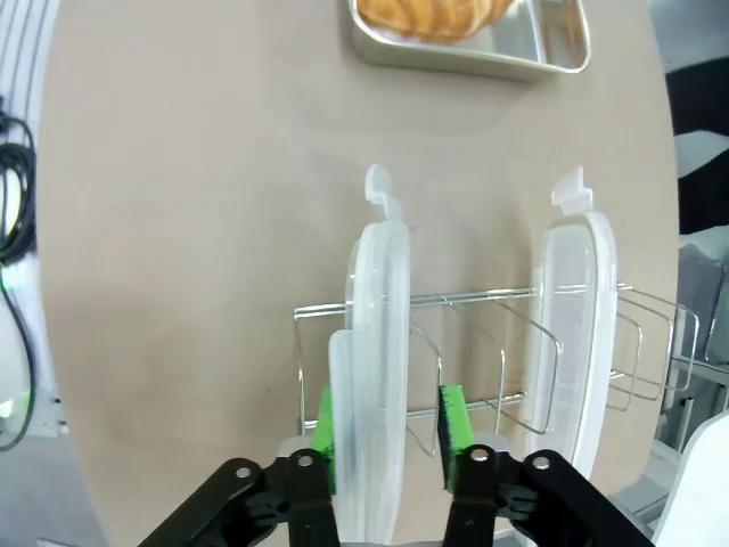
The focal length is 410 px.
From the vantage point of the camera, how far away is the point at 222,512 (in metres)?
0.092

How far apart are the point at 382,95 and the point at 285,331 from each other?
0.186 meters

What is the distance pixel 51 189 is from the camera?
0.249 meters

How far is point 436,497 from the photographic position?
0.331 meters

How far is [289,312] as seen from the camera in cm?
29.1

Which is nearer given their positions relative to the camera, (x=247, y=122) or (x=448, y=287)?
(x=247, y=122)

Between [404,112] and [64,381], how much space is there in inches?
13.47

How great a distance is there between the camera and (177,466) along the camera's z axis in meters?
0.290

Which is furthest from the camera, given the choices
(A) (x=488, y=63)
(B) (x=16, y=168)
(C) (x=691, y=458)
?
(C) (x=691, y=458)

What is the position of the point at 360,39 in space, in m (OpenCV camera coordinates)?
(-0.003, -0.162, 0.242)

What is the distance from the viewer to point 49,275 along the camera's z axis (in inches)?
10.08

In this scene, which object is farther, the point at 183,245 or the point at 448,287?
the point at 448,287

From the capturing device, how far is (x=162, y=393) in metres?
0.282

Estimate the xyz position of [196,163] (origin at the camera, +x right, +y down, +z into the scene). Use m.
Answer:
(-0.119, -0.085, 0.267)

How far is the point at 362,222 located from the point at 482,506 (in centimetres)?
22.6

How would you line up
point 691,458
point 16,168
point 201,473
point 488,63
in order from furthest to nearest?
1. point 691,458
2. point 16,168
3. point 201,473
4. point 488,63

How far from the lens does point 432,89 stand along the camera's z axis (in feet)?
0.943

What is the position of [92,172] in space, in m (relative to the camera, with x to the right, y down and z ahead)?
(-0.202, -0.083, 0.254)

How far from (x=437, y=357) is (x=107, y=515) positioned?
0.331 meters

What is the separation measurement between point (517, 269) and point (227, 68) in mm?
271

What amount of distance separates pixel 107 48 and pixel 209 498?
32.4cm

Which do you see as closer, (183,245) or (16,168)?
(183,245)

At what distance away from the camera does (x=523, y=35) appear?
0.964 ft
